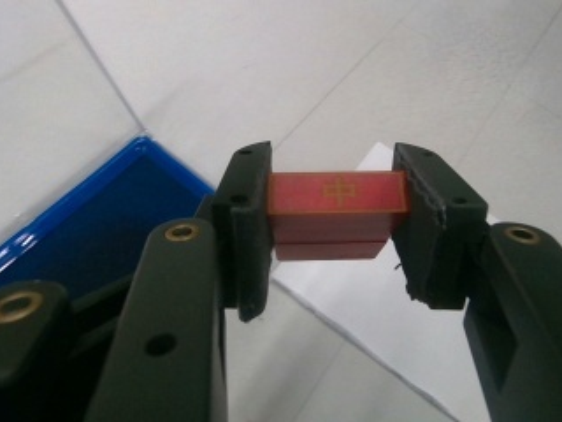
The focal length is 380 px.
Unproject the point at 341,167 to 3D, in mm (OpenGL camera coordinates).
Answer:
(35, 25, -219)

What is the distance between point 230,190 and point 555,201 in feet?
0.730

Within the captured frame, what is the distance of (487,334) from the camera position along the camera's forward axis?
2.88 inches

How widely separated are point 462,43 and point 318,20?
0.354ft

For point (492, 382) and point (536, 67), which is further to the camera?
point (536, 67)

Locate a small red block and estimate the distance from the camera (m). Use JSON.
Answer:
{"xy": [336, 206], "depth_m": 0.095}

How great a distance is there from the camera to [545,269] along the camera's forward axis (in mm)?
64

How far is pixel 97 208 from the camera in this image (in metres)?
0.184

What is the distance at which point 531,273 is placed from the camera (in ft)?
0.207

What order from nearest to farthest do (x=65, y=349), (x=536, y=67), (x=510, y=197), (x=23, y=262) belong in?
1. (x=65, y=349)
2. (x=23, y=262)
3. (x=510, y=197)
4. (x=536, y=67)

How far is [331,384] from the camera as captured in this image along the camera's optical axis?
0.169 m

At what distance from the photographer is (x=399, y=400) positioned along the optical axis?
16.8 cm

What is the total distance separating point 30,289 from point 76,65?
0.217 metres

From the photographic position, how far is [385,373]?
17.2 cm

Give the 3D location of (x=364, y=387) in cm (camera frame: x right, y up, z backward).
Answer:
(3.8, -8.0, -16.9)

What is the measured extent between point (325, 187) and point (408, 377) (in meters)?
0.121

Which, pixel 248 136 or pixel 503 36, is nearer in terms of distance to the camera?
pixel 248 136

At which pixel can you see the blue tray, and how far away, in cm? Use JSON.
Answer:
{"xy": [65, 238], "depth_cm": 17.7}

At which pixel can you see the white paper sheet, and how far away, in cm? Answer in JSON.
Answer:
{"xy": [346, 291], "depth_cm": 18.8}

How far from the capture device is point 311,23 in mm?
268
